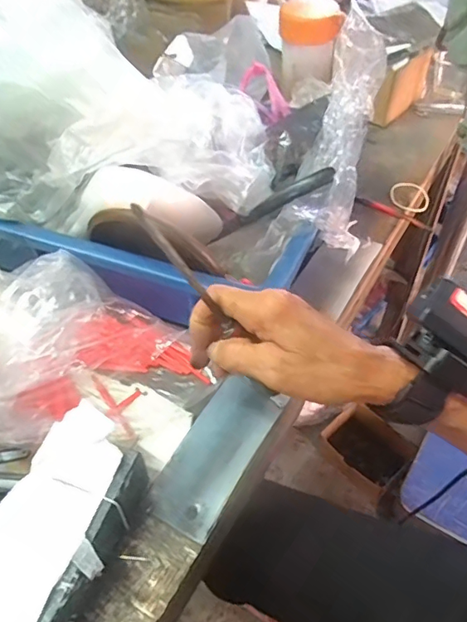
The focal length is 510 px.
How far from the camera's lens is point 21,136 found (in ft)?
1.292

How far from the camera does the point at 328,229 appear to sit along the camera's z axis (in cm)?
40.1

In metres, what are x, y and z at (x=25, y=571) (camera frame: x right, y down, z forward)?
(-0.115, 0.145, 0.281)

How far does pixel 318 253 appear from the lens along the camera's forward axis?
20.23 inches

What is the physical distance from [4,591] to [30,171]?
0.302 m

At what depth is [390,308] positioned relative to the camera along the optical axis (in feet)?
3.768

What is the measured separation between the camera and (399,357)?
0.297 meters

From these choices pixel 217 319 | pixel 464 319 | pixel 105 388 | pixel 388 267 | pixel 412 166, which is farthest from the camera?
pixel 388 267

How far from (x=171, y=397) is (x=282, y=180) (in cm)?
24.9

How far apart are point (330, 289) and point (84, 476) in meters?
0.272

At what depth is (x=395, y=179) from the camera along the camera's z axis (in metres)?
0.608

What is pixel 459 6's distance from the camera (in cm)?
46.1

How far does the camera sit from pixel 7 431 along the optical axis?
342 millimetres

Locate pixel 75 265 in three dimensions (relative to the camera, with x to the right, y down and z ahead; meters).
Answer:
(-0.125, -0.036, 0.411)

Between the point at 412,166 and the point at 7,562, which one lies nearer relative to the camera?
the point at 7,562

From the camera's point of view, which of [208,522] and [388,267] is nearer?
[208,522]

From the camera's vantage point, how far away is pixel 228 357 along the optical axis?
29.7 centimetres

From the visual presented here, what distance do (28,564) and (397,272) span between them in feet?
3.132

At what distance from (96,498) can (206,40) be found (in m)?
0.548

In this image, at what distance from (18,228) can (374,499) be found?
0.846 metres

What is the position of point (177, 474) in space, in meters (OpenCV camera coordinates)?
(-0.038, 0.114, 0.352)

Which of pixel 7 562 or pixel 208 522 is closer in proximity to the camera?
pixel 7 562

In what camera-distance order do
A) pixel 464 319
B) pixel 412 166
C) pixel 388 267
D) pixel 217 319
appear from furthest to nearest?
pixel 388 267, pixel 412 166, pixel 217 319, pixel 464 319
